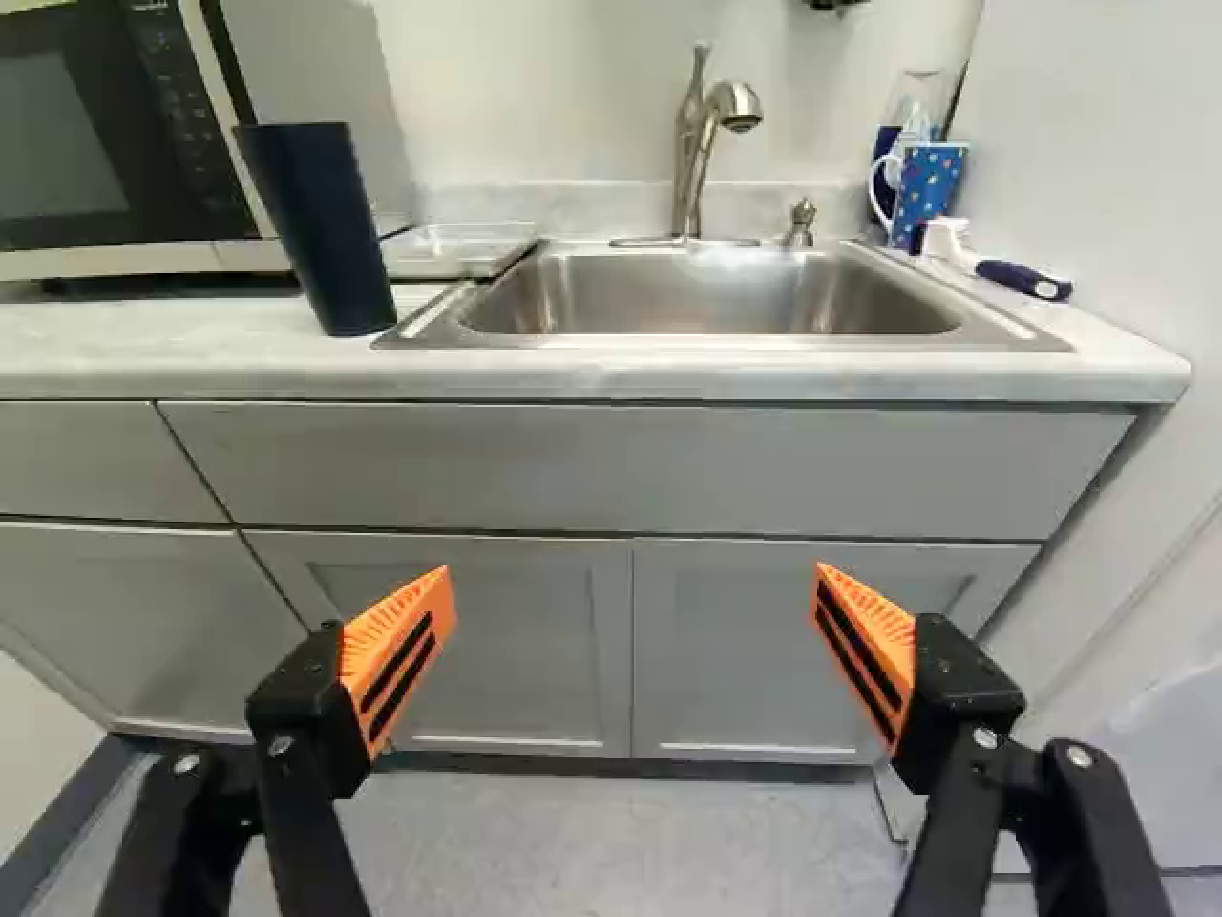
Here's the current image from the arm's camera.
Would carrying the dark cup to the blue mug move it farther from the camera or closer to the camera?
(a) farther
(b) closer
a
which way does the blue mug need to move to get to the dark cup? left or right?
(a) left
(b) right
a
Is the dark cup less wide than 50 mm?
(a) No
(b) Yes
a
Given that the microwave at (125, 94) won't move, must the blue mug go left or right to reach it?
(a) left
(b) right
a
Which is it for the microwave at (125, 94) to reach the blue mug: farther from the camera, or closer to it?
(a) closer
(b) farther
b
